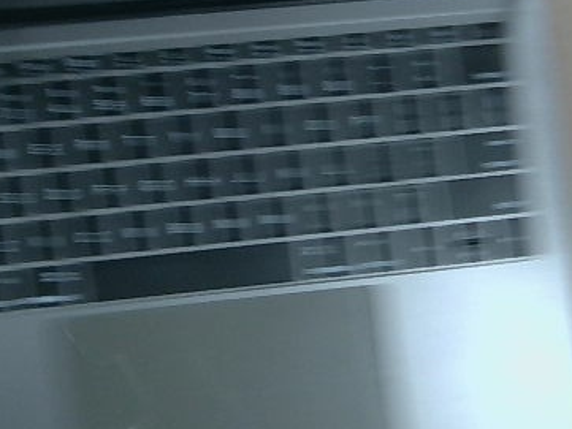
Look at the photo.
Q: Guess how far point 569,312 is from the lens. I need it in centimeters. Reply in plain English.
A: Around 33 cm.
Q: Can you estimate how far point 45,306 is from point 244,292 (centimeters)? Reply in plain English.
A: Roughly 8 cm.
Q: the depth at point 102,374 (centimeters)? Reply in plain English.
A: Its depth is about 30 cm.
Q: Estimate depth: point 244,292. I need it in centimeters. Reply in plain English.
A: 31 cm from the camera.
